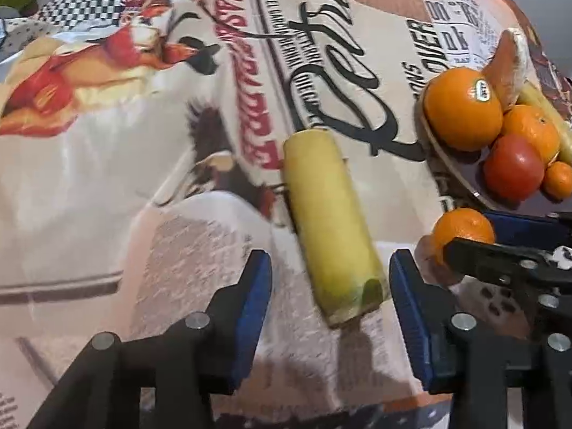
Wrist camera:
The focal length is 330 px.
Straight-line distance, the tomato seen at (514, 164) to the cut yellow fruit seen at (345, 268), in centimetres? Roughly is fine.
Approx. 14 cm.
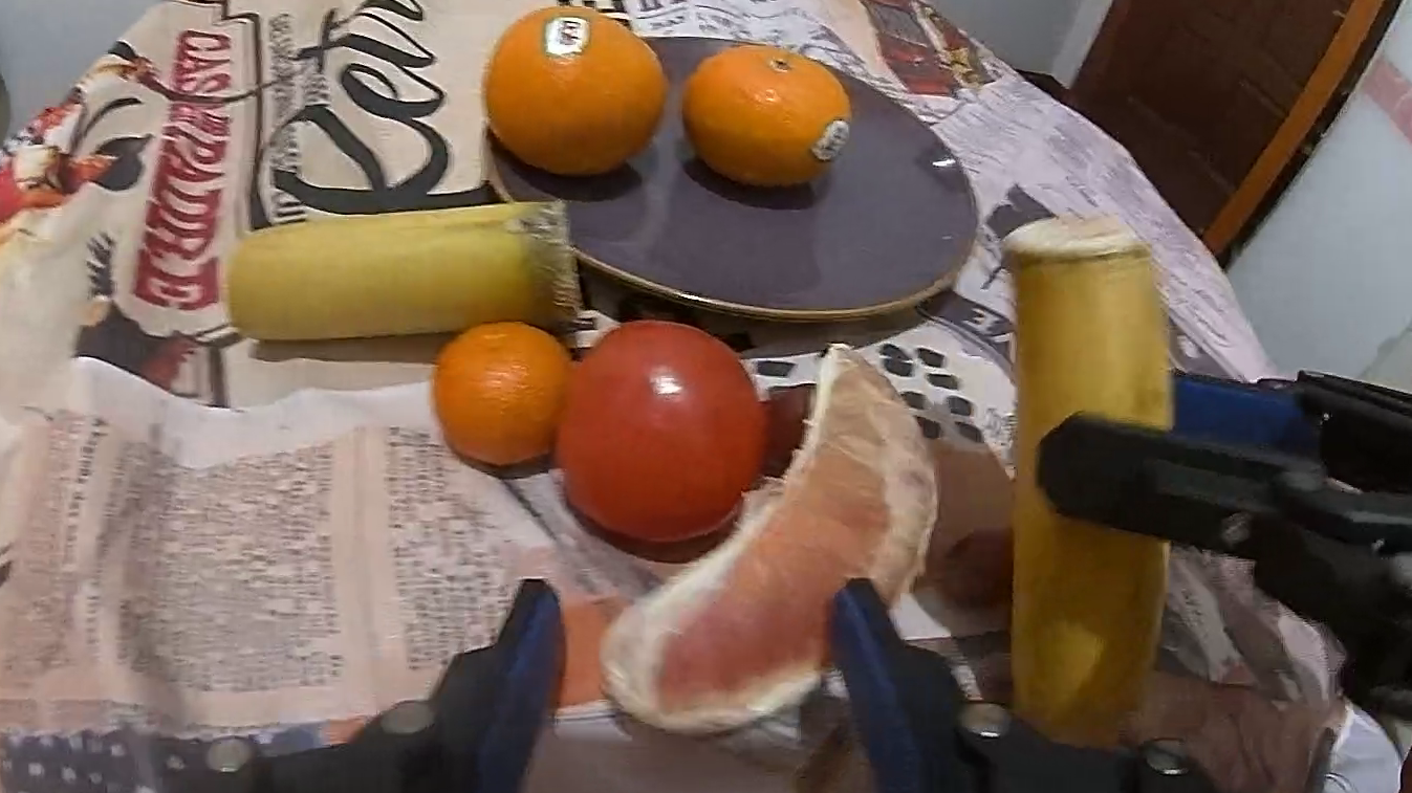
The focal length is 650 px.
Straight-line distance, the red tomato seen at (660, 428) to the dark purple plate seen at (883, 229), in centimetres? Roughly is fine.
Approx. 15 cm.
